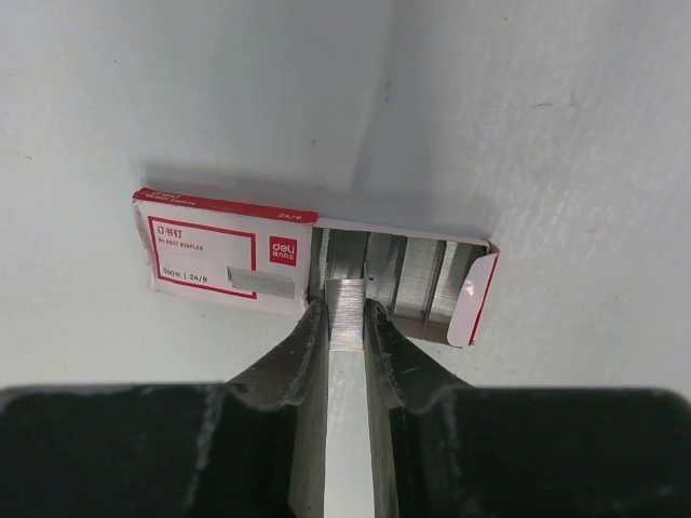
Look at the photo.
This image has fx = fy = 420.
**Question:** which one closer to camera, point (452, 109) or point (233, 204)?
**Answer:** Point (452, 109)

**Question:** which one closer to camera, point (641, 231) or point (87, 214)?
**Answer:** Point (641, 231)

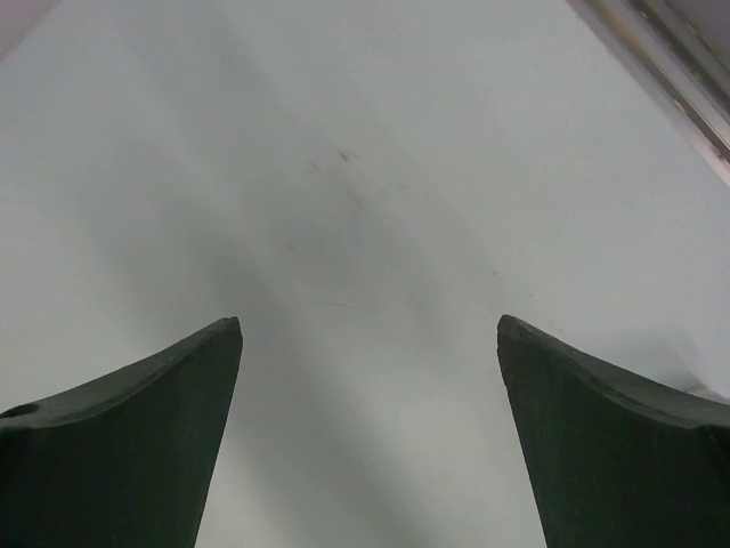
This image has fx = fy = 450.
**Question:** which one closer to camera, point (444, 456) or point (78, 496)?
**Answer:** Point (78, 496)

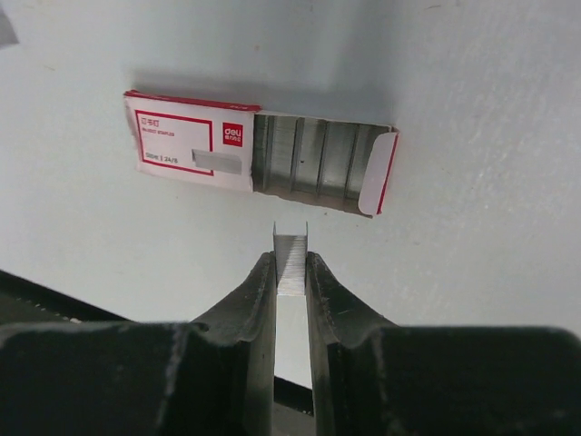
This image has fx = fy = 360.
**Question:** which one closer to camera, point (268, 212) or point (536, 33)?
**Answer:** Point (536, 33)

